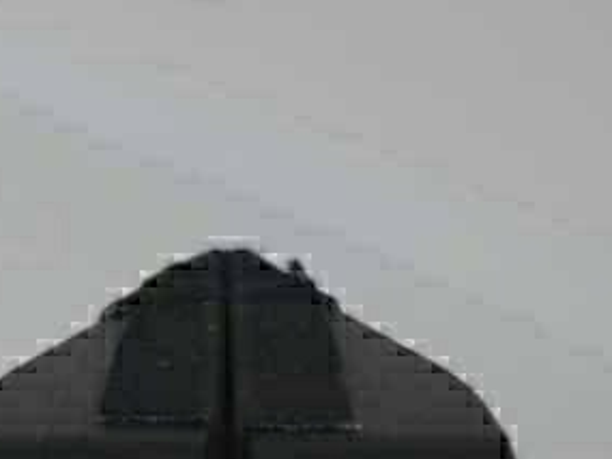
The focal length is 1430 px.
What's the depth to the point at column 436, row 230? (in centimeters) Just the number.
120
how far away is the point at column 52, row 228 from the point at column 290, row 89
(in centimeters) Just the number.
24
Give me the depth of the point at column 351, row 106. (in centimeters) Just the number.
123
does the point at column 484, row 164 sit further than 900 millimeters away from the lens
Yes
